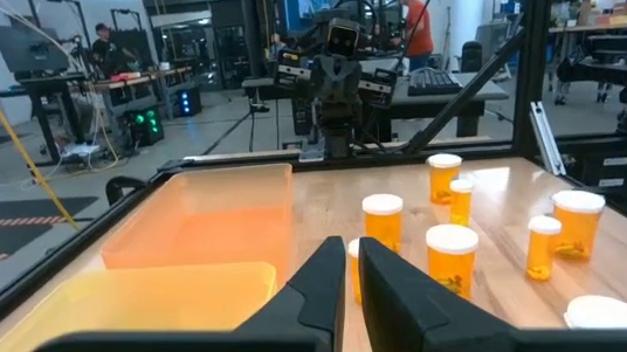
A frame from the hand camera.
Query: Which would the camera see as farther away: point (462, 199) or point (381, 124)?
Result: point (381, 124)
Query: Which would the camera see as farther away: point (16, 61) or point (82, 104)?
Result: point (82, 104)
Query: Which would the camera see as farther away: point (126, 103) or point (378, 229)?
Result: point (126, 103)
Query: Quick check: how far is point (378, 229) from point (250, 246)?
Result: 17.1 centimetres
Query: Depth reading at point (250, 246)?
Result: 49.0 centimetres
